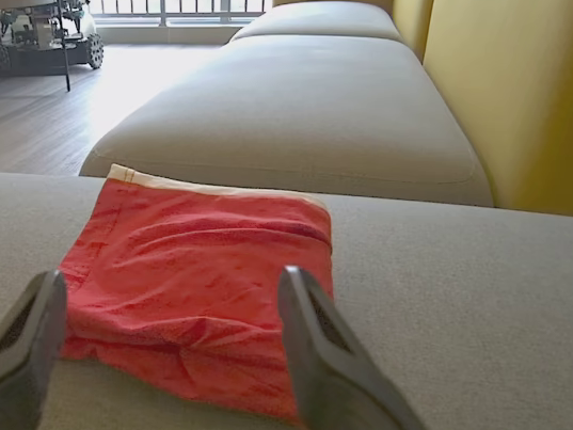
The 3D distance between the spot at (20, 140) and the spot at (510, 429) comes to 1.962 metres.
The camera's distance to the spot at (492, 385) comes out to 0.296 metres.
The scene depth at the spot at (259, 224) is 0.324 metres.
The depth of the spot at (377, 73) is 1.164 metres.
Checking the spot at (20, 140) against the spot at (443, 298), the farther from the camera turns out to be the spot at (20, 140).
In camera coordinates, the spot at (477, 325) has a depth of 0.339 metres.
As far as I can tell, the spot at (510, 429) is 0.272 metres from the camera.
